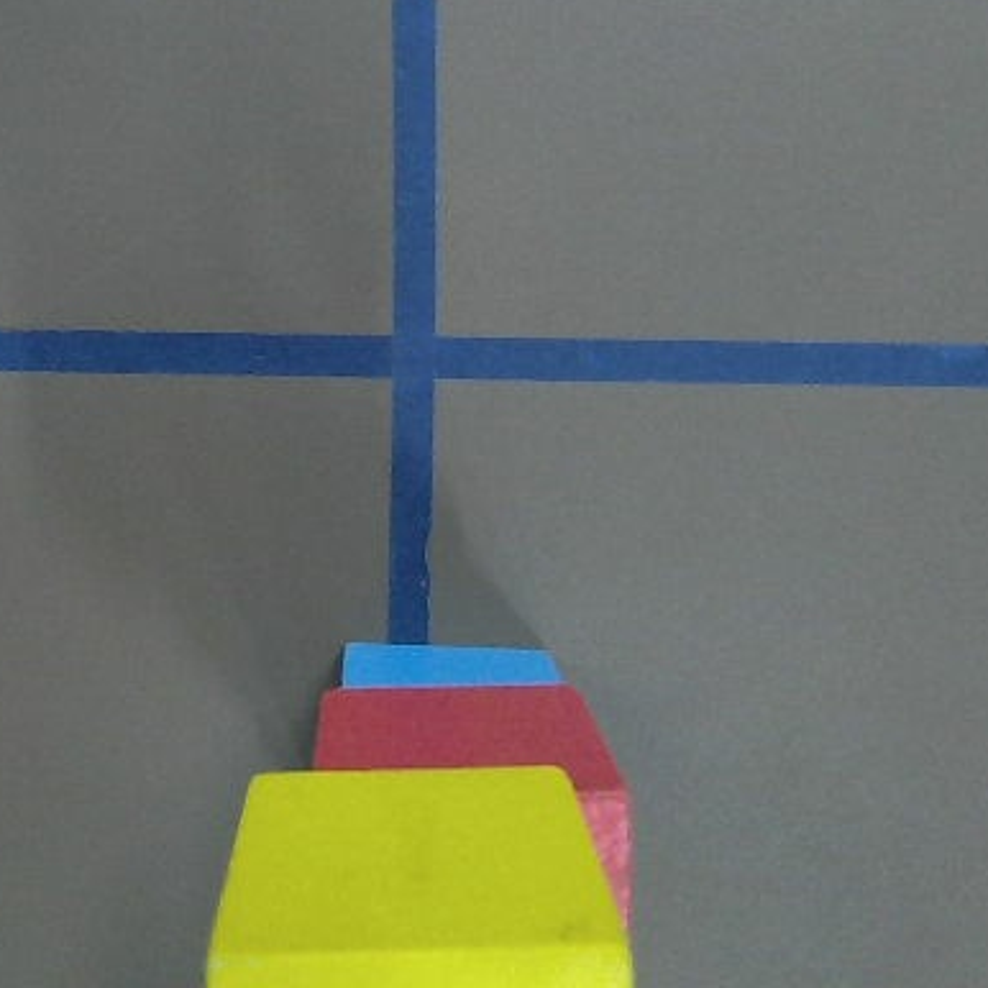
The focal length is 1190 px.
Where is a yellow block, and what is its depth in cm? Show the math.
Position in the image: (374, 879)
Edge pixels: (229, 877), (602, 877)
Apparent size = 602 − 229 = 373 px
True size ≈ 4.9 cm
Distance from the camera = focal length × true size ÷ apparent size = 1190 × 4.9 ÷ 373 = 15.6 cm
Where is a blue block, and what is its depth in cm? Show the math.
Position in the image: (374, 666)
Edge pixels: (344, 665), (556, 665)
Apparent size = 556 − 344 = 212 px
True size ≈ 5.0 cm
Distance from the camera = focal length × true size ÷ apparent size = 1190 × 5.0 ÷ 212 = 28.1 cm
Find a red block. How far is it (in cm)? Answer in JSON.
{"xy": [464, 725], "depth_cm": 22.3}
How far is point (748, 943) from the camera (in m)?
0.294
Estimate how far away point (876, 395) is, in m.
0.280
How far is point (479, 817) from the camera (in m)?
0.170
